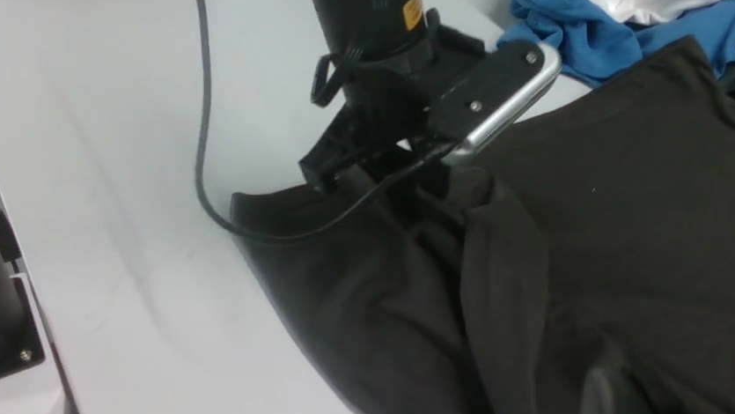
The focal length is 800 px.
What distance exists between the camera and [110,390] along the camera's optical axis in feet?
1.585

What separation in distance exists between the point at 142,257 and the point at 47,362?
96 mm

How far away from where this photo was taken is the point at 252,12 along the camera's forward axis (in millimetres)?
831

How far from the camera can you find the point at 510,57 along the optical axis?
16.99 inches

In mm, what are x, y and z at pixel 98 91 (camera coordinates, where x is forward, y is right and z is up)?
(727, -239, 103)

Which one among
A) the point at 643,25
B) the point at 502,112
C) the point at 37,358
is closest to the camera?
the point at 502,112

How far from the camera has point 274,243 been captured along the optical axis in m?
0.565

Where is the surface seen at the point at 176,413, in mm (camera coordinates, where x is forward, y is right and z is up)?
(469, -111, -120)

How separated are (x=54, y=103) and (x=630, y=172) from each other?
1.617ft

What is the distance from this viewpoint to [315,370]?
0.489 metres

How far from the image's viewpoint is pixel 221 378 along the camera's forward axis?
0.487 metres

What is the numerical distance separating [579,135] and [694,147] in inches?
3.60

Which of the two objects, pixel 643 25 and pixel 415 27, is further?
pixel 643 25

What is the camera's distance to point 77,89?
28.64 inches

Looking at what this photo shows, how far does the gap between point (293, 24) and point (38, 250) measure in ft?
1.161

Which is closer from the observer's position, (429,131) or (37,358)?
(429,131)

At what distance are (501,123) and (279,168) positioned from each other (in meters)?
0.261

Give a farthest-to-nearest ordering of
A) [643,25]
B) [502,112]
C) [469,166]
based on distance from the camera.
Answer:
[643,25]
[469,166]
[502,112]

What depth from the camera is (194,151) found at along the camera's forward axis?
2.150 feet

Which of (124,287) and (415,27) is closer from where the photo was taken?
(415,27)

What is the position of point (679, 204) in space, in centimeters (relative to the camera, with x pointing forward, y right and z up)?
(59.2, 23.5, 0.2)

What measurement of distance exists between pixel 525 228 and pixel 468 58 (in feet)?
0.561

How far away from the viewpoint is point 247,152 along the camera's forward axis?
653 millimetres
